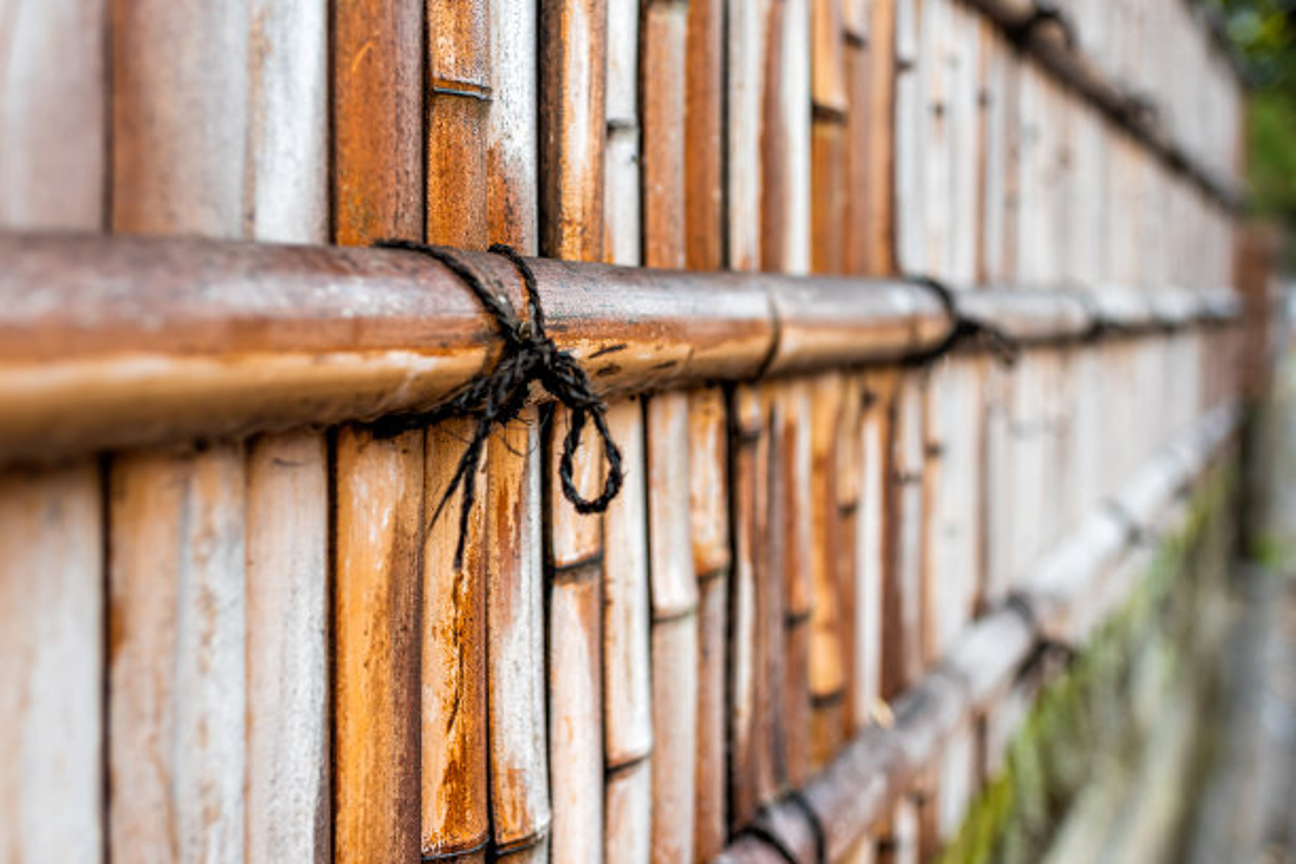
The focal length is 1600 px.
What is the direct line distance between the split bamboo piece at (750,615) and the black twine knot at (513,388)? 0.310 metres
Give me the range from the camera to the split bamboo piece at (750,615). 0.942 metres
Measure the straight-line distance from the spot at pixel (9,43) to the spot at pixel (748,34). 0.459 metres
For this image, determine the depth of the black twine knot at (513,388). 0.684 metres
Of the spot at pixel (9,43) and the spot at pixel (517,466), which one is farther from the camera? the spot at pixel (517,466)
